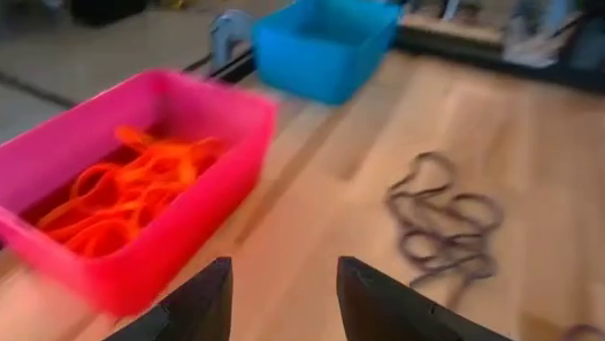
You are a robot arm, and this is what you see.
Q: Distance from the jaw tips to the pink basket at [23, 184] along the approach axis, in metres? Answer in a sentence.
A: The pink basket at [23, 184] lies ahead of the gripper tips, along the gripper axis, by 0.144 m.
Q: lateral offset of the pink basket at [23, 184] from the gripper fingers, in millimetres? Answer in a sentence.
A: Compared with the fingertips, the pink basket at [23, 184] sits off to the side by 168 mm to the left.
